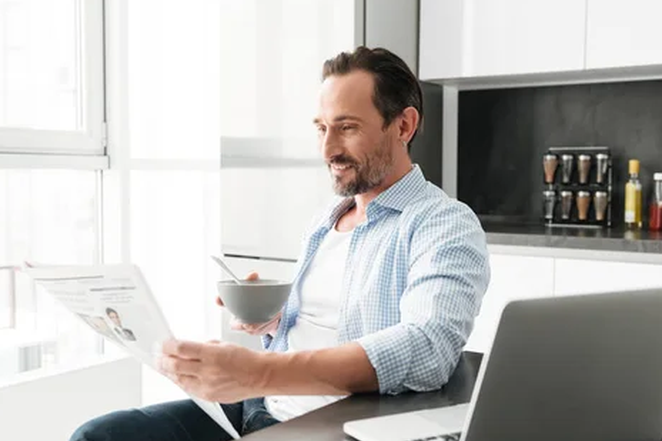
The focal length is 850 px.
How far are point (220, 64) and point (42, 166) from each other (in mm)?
779

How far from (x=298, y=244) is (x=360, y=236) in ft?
5.10

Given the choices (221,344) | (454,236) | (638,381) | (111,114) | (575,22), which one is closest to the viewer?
(638,381)

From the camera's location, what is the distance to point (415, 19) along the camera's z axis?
3.30 m

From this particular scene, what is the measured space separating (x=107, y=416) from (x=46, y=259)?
6.79 feet

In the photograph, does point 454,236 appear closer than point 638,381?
No

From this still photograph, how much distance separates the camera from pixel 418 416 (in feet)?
3.40

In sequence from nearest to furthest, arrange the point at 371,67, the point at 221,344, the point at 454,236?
1. the point at 221,344
2. the point at 454,236
3. the point at 371,67

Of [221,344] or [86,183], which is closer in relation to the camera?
[221,344]

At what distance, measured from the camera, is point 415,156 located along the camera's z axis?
3.41 meters

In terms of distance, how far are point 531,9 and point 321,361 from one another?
2178 mm

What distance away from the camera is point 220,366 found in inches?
43.1

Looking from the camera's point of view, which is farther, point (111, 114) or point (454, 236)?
point (111, 114)

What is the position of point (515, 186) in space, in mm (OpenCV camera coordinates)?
(758, -140, 3483)

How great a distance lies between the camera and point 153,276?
11.6ft

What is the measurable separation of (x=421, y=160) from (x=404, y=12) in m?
0.60

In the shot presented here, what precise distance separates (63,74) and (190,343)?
2550mm

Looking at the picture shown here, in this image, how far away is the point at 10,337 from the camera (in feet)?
10.3

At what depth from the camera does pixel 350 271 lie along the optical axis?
1.56 m

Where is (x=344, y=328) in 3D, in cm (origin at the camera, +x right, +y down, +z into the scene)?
(2, 19, 151)

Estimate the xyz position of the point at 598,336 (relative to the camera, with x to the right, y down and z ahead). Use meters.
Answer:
(0.27, 0.12, 0.86)

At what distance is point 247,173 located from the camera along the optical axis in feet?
10.7

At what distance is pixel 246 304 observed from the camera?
1228 millimetres
